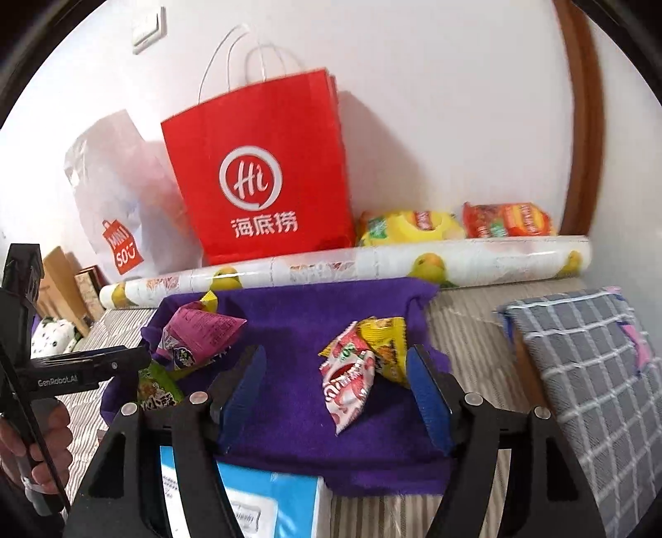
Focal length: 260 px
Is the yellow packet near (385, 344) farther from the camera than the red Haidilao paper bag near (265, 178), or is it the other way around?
the red Haidilao paper bag
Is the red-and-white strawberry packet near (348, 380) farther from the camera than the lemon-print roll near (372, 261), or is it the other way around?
the lemon-print roll
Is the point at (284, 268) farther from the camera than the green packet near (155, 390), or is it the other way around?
the point at (284, 268)
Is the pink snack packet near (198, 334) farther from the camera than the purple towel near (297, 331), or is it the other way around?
the purple towel
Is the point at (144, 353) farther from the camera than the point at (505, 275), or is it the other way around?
the point at (505, 275)
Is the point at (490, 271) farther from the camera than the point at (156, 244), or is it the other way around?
the point at (156, 244)
